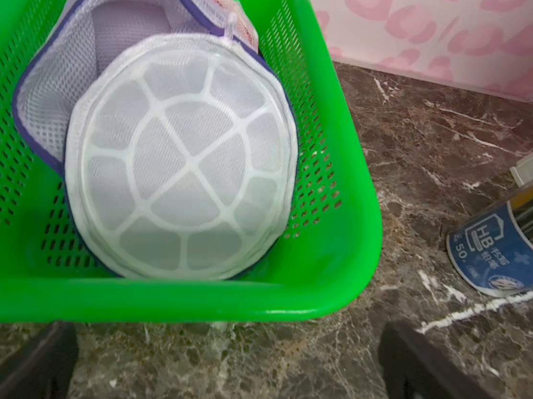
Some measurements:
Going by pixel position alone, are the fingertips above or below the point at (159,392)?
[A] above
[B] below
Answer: A
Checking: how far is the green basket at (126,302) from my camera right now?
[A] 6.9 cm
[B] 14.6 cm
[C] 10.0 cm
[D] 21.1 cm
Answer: B
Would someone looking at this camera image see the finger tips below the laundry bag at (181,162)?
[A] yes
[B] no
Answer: A
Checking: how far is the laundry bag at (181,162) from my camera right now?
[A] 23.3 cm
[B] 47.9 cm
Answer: A
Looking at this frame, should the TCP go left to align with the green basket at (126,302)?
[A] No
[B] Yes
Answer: B
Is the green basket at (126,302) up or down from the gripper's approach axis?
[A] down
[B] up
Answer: A
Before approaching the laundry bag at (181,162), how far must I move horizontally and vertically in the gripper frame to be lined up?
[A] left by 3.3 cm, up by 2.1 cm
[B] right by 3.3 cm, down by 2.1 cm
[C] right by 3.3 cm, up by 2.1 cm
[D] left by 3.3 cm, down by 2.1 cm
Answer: D
